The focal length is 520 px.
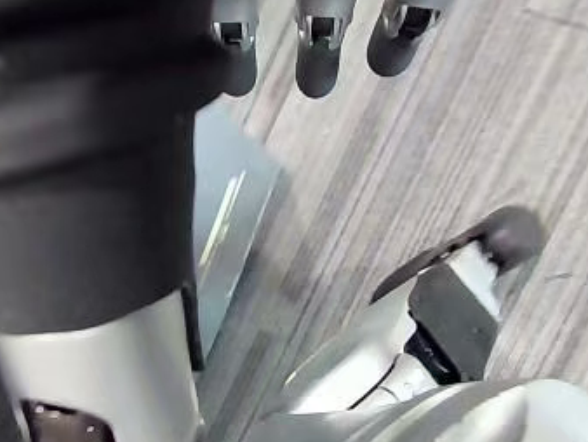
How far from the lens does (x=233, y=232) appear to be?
22.15 inches

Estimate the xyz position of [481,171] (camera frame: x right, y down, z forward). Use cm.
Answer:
(20.3, -5.5, 60.8)

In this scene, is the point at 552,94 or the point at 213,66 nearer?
the point at 213,66

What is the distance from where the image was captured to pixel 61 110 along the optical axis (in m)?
0.04

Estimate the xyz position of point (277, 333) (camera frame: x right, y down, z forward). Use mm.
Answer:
(-21, 134, 637)

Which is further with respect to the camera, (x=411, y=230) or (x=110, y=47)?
(x=411, y=230)

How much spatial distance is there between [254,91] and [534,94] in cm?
31.7

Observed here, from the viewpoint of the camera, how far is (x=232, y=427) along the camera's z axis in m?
0.64

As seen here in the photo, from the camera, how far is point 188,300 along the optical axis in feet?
0.21

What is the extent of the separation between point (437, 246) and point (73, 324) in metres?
0.58

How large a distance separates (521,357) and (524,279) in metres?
0.08

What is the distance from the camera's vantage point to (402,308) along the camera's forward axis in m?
0.30

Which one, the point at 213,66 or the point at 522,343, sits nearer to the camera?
the point at 213,66

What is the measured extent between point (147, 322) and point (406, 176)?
1.925ft

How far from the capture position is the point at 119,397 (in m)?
0.06

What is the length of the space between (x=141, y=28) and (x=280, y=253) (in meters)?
0.60

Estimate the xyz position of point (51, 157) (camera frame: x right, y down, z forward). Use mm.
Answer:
(-22, -6, 46)

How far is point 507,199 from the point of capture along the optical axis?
1.972 feet

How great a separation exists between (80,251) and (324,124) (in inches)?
24.15

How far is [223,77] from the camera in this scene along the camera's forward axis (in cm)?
6.1

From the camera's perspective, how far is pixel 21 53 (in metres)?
0.04
